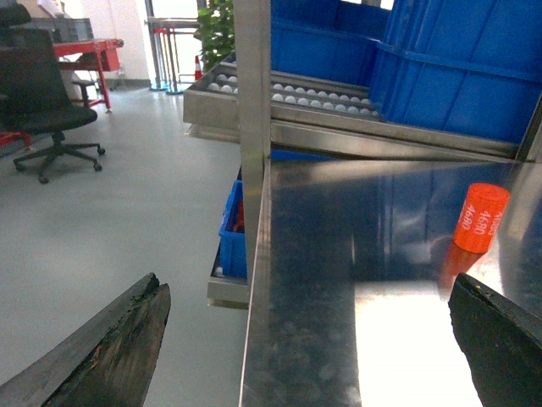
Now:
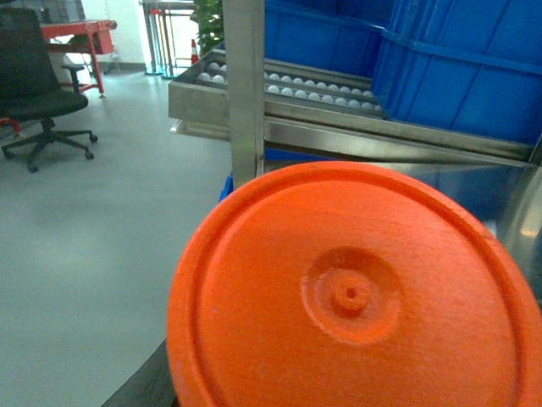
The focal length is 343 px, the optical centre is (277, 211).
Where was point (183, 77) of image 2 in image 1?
[195, 87]
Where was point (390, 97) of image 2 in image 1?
[386, 102]
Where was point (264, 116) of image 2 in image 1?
[271, 119]
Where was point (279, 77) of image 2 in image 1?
[283, 87]
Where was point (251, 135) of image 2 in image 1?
[258, 136]
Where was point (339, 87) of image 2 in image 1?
[338, 96]
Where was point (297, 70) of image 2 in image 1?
[299, 81]
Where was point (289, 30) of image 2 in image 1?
[291, 44]
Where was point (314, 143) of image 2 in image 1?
[317, 144]
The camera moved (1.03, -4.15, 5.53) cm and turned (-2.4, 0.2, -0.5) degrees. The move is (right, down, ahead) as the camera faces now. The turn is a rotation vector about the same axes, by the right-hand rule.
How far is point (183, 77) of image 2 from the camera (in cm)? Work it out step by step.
Same point in image 1: (195, 87)
Lens distortion: small
With the camera's turn undone = (195, 87) rotated by (2.4, -0.2, 0.5) degrees = (194, 70)
Disparity in x = 194 - 183 = 11 px
Pixels from centre = 194 - 277 = -83 px
Depth = (focal length · move right - pixels from centre · move ahead) / disparity = (343 · 1.03 - (-83) · 5.53) / 11 = (353.29 - (-458.99)) / 11 = 812.28 / 11 = 73.8 cm
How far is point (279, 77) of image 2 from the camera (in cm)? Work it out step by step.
Same point in image 1: (283, 87)
Lens distortion: small
With the camera's turn undone = (283, 87) rotated by (2.4, -0.2, 0.5) degrees = (283, 71)
Disparity in y = 71 - 77 = -6 px, too small to triangulate
Estimated depth ≈ 106.2 cm
